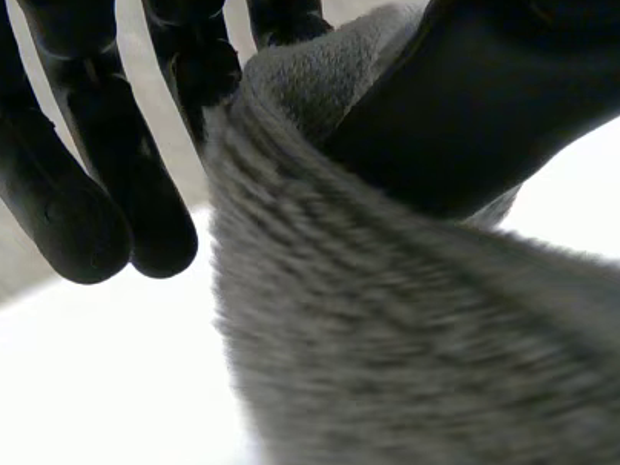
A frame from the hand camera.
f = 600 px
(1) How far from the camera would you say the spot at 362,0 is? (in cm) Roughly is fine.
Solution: About 68 cm.
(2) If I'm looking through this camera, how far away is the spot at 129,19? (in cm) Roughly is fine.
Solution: About 59 cm.
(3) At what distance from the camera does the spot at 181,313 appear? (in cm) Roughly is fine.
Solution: About 49 cm.
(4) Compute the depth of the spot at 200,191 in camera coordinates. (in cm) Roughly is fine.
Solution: About 66 cm.
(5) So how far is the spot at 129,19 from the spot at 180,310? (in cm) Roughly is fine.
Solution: About 30 cm.
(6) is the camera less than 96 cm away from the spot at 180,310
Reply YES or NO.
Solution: YES.
